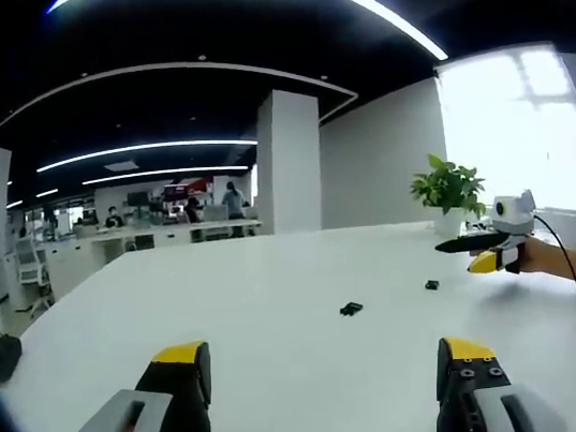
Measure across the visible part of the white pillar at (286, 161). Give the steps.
Actual size ≈ 92.1 cm
Edge pixels: (257, 161), (319, 161)
Size in the image = 319 - 257 = 62 px
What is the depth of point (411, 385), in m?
0.144
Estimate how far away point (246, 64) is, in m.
2.024
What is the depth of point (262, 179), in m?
3.248
